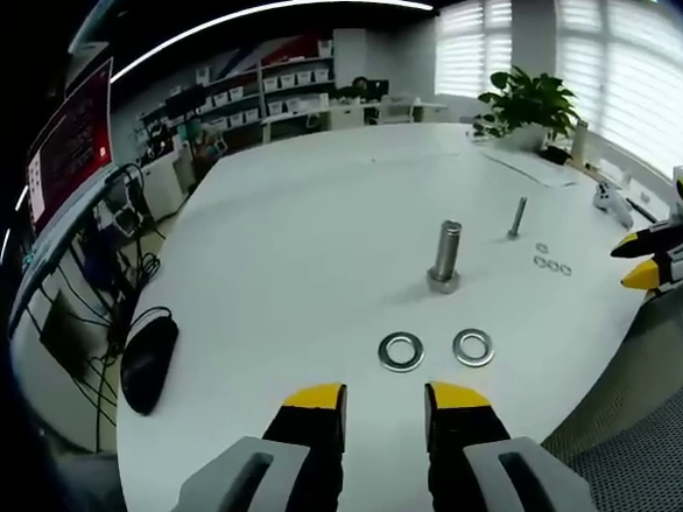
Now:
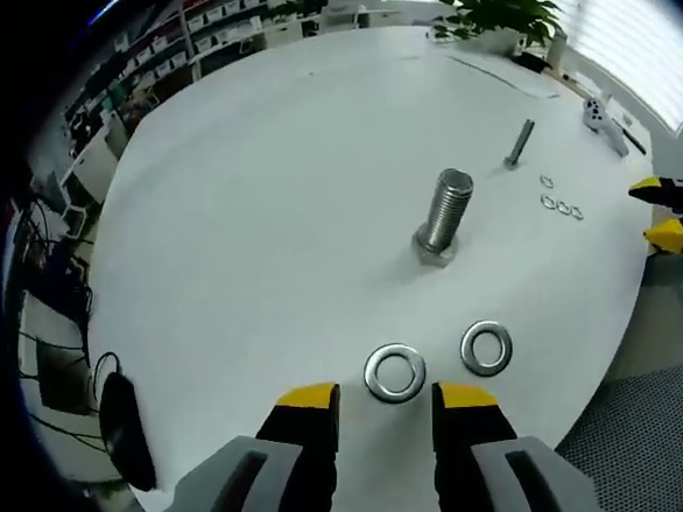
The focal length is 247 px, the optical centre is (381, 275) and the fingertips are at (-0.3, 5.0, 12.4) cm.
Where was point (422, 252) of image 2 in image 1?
[432, 282]
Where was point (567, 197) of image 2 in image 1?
[558, 259]
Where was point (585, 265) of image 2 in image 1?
[569, 305]
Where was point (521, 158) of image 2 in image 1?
[520, 230]
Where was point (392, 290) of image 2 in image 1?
[402, 306]
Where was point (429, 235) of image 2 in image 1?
[438, 268]
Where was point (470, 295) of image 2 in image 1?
[464, 313]
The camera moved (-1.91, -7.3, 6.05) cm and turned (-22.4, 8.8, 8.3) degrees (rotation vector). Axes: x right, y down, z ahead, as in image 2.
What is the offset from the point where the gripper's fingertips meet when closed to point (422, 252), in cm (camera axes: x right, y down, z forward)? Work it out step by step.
Match in image 1: (432, 282)
Lens distortion: small
Without the rotation = (432, 282) rotated by (22.4, -8.8, -8.3) degrees = (388, 177)
Shift in y = 177 - 252 = -75 px
Pixels from centre = 177 - 275 = -98 px
Depth = (focal length * move down - pixels from centre * move ahead) / shift = (247 * (-7.3) - (-98) * 6.05) / (-75) = (-1803.1 - (-592.9)) / (-75) = -1210.2 / (-75) = 16.1 cm
Right of the camera = (x - centre x) * depth / focal length = (422 - 381) * 16.1 / 247 = 2.7 cm
Down from the camera = (y - centre y) * depth / focal length = (252 - 275) * 16.1 / 247 = -1.5 cm
Offset = (right, down, depth) - fingertips = (2.7, -1.5, 16.1) - (-0.3, 5.0, 12.4) = (3.0, -6.5, 3.7) cm
Between the fingers? no
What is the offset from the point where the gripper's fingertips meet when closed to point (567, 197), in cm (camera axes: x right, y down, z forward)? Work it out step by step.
Match in image 1: (558, 259)
Lens distortion: too large to triangulate
Depth by eye ≈ 20.3 cm
Right of the camera ≈ 20.2 cm
Down from the camera ≈ -8.4 cm
Offset = (right, down, depth) - fingertips = (20.2, -8.4, 20.3) - (-0.3, 5.0, 12.4) = (20.5, -13.4, 7.9) cm
Between the fingers? no
